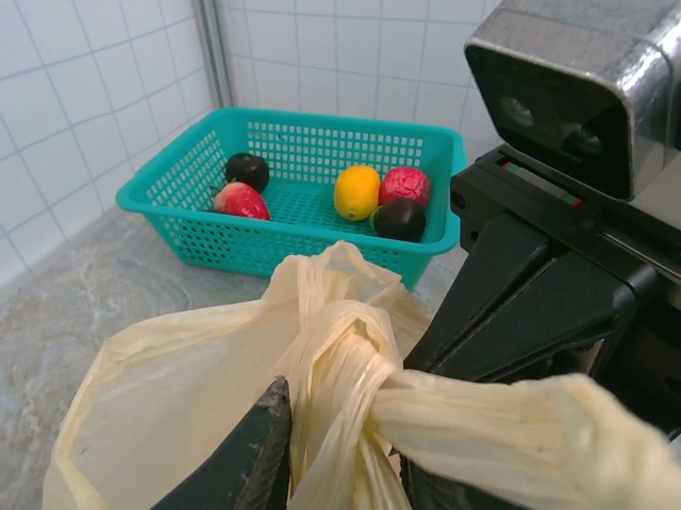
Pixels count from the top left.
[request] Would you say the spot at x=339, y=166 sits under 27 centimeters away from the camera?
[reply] nope
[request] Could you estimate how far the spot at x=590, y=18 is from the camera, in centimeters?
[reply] Looks like 7.7 centimeters.
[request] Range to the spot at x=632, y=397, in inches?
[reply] That's 5.2 inches.
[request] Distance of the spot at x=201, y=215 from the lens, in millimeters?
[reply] The camera is 403 millimeters from the spot at x=201, y=215.
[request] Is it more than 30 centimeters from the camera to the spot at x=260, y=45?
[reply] yep
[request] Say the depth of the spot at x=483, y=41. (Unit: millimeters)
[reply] Around 89 millimeters.
